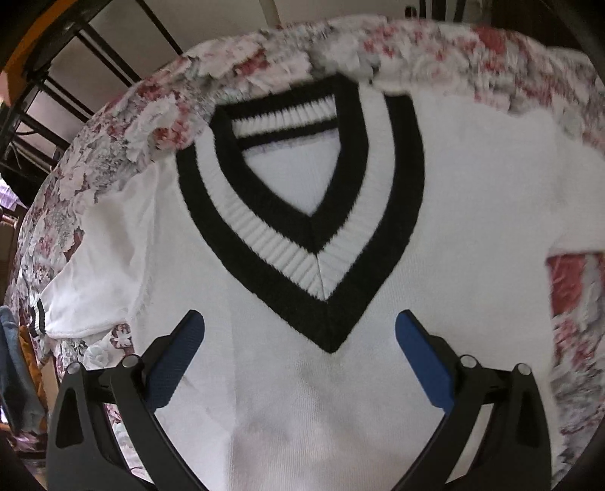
(1) How do the spot at pixel [256, 133] and the floral bed seen at [124, 125] compare, which is closer to the camera?
Solution: That's the spot at pixel [256, 133].
(2) Next: the spot at pixel [387, 199] or the spot at pixel [412, 308], which is closer to the camera?
Solution: The nearer one is the spot at pixel [412, 308].
(3) Tell me how far into the scene the spot at pixel [175, 116] sits, measured from the camera. (in cm) A rough figure will do.
Solution: 22 cm.
(4) does the spot at pixel [421, 322] sit closer to the lens than the spot at pixel [362, 91] does
Reply YES or NO.
Solution: YES
